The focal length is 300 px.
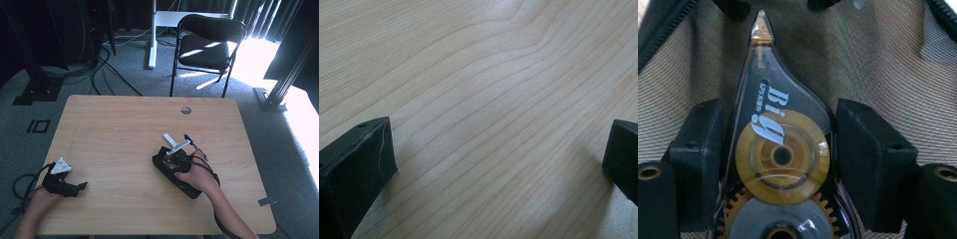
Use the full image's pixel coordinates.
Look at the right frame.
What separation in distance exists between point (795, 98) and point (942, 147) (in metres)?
0.093

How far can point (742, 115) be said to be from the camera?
9.2 centimetres

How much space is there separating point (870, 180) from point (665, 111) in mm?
97

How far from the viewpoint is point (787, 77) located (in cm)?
9.7

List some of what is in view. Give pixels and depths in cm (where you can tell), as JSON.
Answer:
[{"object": "correction-tape dispenser", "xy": [775, 152], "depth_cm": 9.0}, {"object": "black mesh pouch", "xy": [665, 63]}]

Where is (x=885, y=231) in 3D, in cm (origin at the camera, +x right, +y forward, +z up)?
(2.2, 8.2, -2.9)

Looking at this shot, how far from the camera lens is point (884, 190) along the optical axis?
3.07 inches

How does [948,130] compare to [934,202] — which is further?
[948,130]

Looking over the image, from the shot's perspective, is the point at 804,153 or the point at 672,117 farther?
the point at 672,117

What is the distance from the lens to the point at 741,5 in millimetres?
149

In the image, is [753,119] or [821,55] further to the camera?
[821,55]

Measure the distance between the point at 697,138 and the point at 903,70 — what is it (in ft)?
0.388

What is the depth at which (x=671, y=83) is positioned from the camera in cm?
13.5

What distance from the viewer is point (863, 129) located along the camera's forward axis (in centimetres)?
8.5

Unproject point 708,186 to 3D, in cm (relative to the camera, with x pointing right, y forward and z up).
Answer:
(-2.3, 7.5, -1.7)

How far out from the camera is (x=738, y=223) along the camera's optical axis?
85 mm

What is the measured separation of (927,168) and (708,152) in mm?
53

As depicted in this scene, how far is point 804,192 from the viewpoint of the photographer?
89 mm
